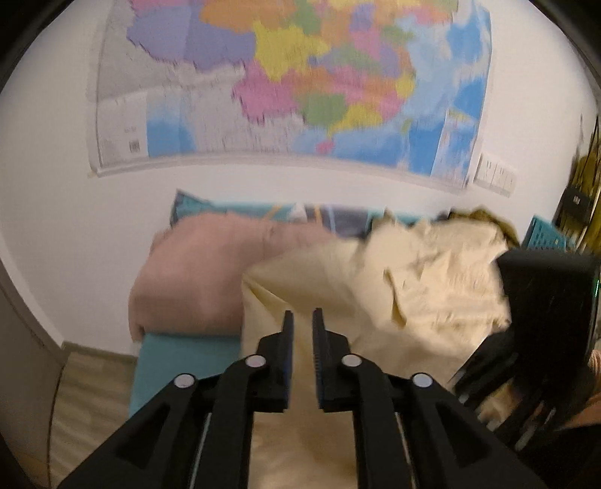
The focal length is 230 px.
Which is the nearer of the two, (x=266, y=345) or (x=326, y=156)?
(x=266, y=345)

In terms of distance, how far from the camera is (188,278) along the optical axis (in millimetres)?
303

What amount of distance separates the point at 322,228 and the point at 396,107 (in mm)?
303

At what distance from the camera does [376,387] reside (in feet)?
0.21

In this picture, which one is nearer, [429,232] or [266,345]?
[266,345]

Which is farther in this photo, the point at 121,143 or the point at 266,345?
the point at 121,143

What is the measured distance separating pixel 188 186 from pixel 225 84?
0.22 metres

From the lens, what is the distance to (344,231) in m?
0.49

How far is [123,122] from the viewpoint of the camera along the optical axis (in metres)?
0.30

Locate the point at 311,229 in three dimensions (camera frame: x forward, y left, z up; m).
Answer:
(0.431, -0.017, 0.050)

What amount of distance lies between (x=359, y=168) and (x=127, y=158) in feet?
1.62

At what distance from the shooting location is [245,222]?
0.42m

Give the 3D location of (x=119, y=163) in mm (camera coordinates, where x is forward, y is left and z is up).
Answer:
(347, 387, 196)

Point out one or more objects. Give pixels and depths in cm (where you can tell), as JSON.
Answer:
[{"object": "wall map", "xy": [293, 83], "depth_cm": 32.8}, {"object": "pink pillow", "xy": [195, 271], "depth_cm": 31.3}, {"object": "teal-covered bed", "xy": [180, 357]}]

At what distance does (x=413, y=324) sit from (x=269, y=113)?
0.41 metres

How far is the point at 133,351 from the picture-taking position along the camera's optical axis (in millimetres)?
726

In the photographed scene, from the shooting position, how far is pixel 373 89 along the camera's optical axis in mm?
347

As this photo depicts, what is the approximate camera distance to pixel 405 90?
350 mm
